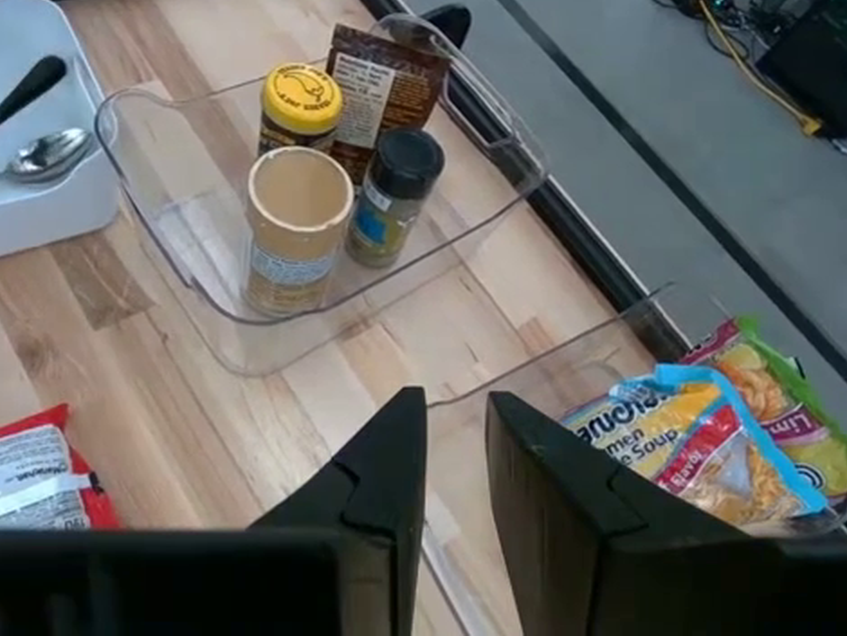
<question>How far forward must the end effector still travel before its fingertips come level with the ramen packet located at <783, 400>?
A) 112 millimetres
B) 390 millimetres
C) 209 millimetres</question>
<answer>C)</answer>
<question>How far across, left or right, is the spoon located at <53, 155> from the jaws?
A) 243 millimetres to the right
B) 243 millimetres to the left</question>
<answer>B)</answer>
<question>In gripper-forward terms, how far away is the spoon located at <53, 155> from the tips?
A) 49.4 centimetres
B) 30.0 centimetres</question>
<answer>B)</answer>
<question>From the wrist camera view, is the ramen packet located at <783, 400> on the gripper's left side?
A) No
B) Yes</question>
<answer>A)</answer>
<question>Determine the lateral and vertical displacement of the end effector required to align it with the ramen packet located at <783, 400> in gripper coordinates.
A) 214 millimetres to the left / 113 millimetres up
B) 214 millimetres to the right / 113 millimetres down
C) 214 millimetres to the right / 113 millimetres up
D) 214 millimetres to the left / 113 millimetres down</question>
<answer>B)</answer>
